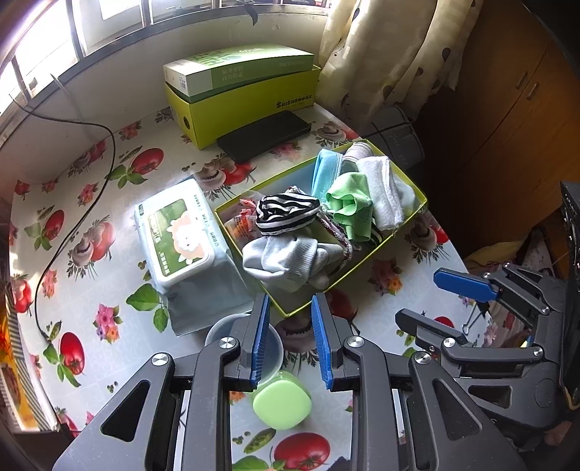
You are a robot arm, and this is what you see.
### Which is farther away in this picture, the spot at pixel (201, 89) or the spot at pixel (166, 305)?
the spot at pixel (201, 89)

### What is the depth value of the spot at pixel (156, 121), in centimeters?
37.0 cm

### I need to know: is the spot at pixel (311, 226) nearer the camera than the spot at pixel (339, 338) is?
no

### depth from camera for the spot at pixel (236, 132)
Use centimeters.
35.2 cm

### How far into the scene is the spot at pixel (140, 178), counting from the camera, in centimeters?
30.8 cm

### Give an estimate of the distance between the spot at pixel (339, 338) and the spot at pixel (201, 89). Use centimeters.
33.7 cm

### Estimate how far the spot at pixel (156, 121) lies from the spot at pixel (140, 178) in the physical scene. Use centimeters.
16.9 cm

